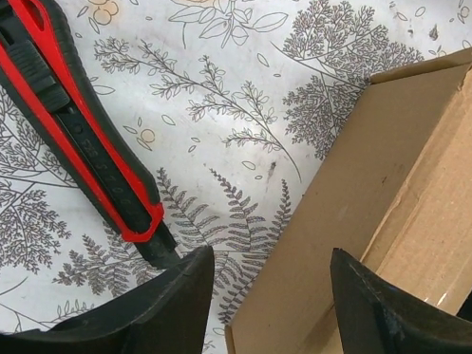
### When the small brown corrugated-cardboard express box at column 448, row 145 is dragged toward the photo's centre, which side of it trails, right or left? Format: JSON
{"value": "right"}

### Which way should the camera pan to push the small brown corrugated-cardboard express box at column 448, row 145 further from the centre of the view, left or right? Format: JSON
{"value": "left"}

